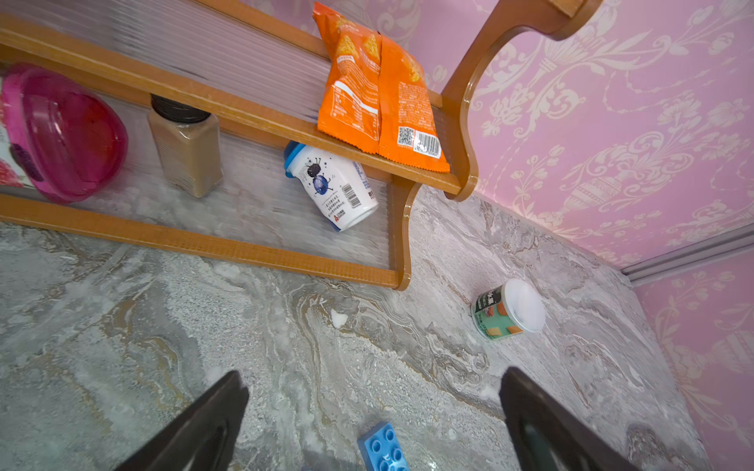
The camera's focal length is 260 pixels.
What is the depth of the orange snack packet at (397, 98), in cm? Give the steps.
Real size: about 11.2 cm
Opposite edges: (382, 43), (416, 166)
Apparent size = sqrt((416 - 382)^2 + (166 - 43)^2) = 128 px
Distance from the camera = focal length * real size / apparent size = 260 * 11.2 / 128 = 22.8 cm
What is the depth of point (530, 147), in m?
0.494
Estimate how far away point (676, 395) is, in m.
0.525
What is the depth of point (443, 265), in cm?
41.9
